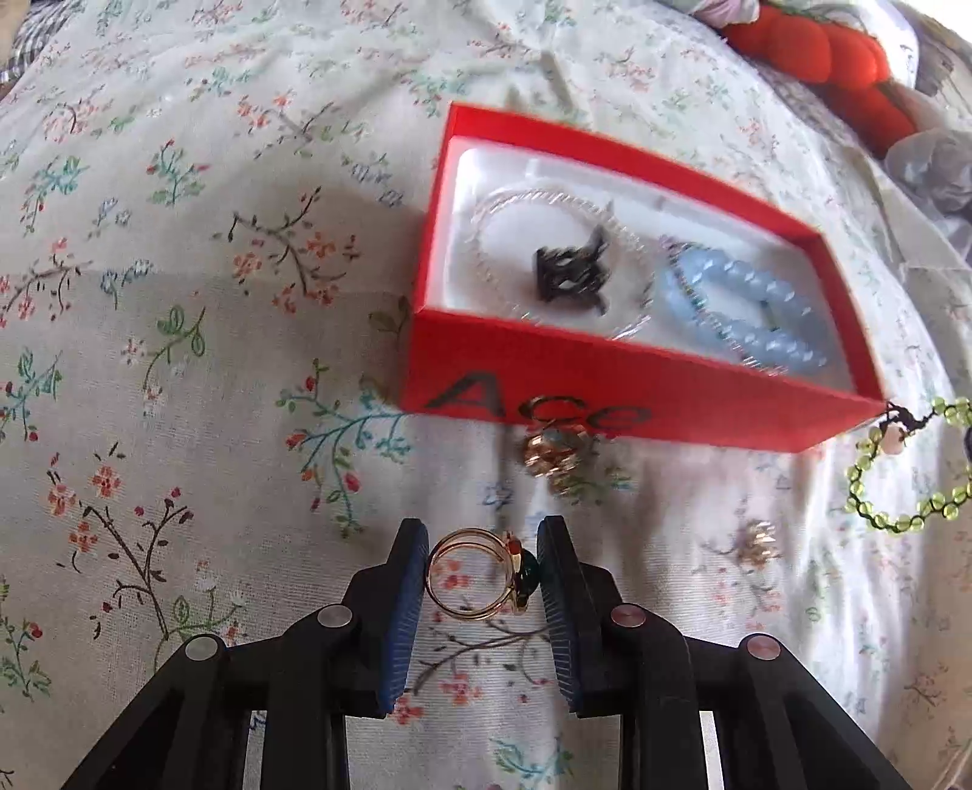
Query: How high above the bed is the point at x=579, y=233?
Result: 35 mm
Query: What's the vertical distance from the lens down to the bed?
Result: 134 mm
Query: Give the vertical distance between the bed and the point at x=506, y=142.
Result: 44 mm
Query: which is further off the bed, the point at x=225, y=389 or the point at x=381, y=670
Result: the point at x=381, y=670
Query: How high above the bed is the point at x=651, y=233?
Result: 40 mm
